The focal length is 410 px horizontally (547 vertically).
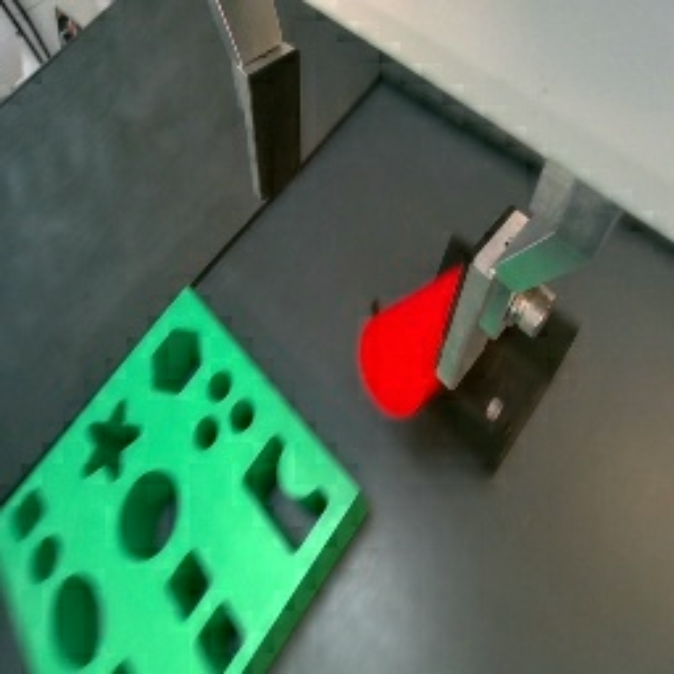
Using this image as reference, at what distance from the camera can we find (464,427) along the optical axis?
314mm

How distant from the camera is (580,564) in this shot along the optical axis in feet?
0.955

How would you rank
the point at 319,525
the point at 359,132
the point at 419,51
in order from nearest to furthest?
1. the point at 419,51
2. the point at 319,525
3. the point at 359,132

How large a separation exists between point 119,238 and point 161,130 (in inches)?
3.82

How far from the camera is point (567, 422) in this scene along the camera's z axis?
0.328m

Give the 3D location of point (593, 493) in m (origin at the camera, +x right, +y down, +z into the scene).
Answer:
(0.198, 0.086, 0.306)

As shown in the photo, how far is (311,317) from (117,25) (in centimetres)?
29.8

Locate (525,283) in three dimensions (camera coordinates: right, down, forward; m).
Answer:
(0.047, -0.010, 0.098)

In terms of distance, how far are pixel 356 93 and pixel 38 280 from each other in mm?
389

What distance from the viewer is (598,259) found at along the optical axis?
1.228ft

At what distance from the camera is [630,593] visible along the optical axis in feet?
0.914

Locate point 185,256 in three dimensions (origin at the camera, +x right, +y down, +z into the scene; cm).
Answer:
(-15.9, -6.9, 45.6)

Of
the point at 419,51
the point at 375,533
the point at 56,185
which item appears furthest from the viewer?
the point at 56,185

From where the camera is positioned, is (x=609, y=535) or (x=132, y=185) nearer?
(x=609, y=535)

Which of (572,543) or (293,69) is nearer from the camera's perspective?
(293,69)

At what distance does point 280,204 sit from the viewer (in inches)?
19.21

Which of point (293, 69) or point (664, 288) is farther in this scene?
point (664, 288)

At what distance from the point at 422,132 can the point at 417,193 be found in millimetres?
71

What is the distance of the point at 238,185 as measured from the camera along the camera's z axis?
469mm

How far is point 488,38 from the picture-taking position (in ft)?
0.223

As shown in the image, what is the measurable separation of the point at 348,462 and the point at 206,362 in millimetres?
141

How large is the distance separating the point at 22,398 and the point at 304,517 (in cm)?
30.4

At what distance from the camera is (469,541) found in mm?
313
